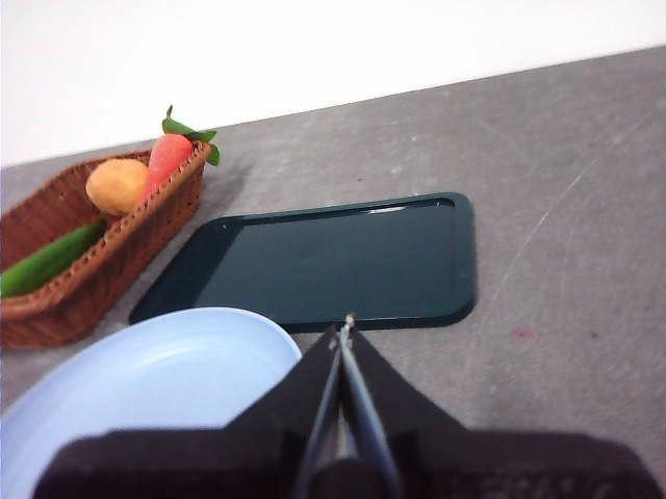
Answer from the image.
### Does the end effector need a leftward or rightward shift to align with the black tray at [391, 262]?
From what I can see, right.

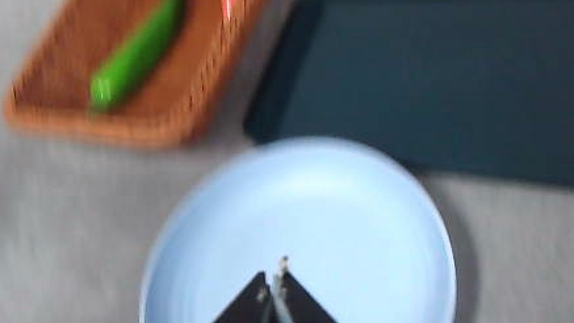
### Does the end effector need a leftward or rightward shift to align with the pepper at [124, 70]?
From what I can see, left.

